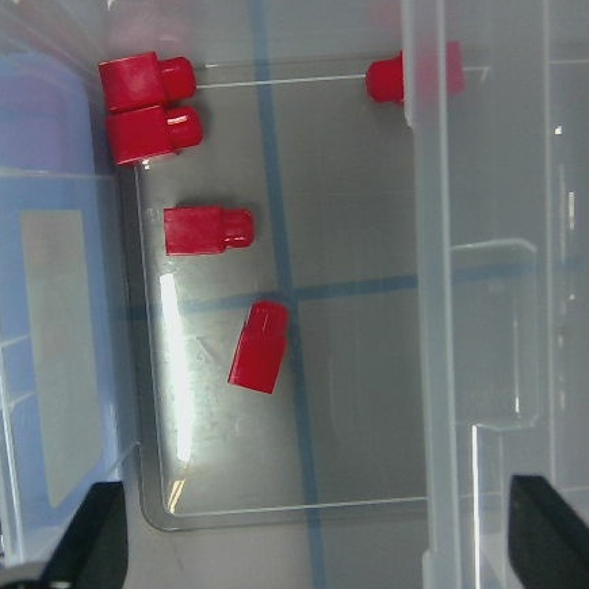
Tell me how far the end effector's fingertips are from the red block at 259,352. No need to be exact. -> 0.25 m
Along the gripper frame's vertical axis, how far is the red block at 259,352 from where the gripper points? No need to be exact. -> 0.03 m down
